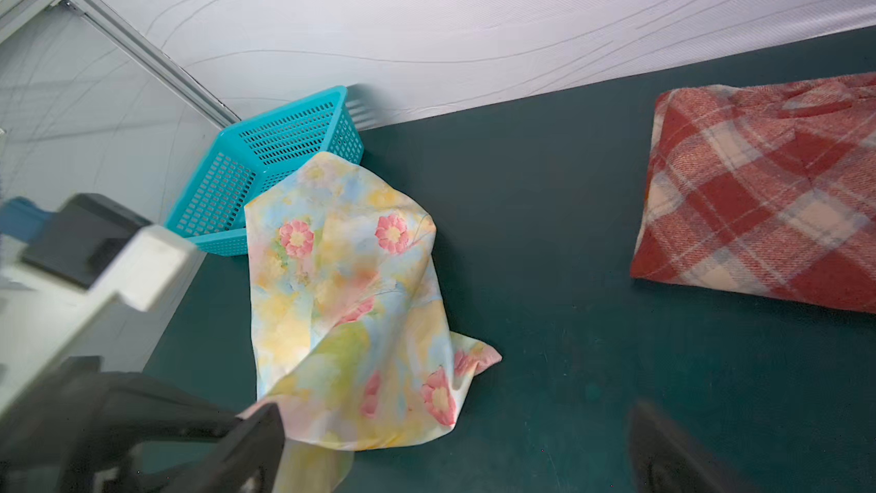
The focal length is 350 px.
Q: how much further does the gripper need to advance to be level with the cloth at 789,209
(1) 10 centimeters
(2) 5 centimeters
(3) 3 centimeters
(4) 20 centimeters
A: (4) 20 centimeters
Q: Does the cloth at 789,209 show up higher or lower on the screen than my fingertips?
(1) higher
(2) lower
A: (1) higher
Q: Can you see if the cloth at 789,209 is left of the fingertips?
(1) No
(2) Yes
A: (1) No
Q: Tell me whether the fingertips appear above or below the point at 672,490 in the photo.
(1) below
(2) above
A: (2) above
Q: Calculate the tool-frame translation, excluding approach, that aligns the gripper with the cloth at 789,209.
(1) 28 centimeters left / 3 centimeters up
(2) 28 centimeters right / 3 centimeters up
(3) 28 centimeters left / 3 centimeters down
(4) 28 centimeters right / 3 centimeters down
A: (4) 28 centimeters right / 3 centimeters down
